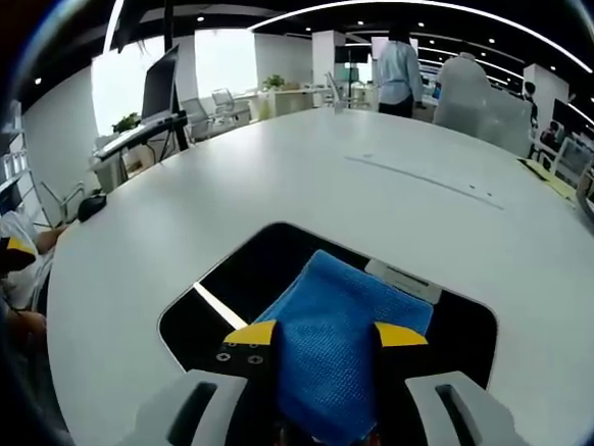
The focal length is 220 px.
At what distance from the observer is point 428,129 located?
608 millimetres

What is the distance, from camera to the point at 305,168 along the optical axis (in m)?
0.340

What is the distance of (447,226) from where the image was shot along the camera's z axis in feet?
0.662

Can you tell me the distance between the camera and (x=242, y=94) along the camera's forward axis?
402.0cm

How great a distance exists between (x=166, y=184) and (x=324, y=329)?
1.312 feet

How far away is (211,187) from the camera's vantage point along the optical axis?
0.322 metres

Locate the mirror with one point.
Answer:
(273,259)

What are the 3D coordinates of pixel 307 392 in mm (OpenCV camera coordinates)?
(3, 80, 78)

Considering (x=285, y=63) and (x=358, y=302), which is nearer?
(x=358, y=302)

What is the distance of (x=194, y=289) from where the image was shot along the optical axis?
16.2 centimetres

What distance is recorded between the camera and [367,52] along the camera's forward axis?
2563mm

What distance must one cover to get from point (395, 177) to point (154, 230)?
0.358 meters

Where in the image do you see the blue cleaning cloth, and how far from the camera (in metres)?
(335, 346), 0.096 metres

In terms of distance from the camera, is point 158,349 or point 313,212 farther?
point 313,212

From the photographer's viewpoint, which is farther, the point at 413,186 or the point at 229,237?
the point at 413,186

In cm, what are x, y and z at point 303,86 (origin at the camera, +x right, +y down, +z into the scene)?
(7.4, -272.6, 366.9)

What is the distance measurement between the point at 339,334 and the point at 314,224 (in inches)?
5.34

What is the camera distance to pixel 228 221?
242mm

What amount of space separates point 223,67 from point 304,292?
209.45 inches
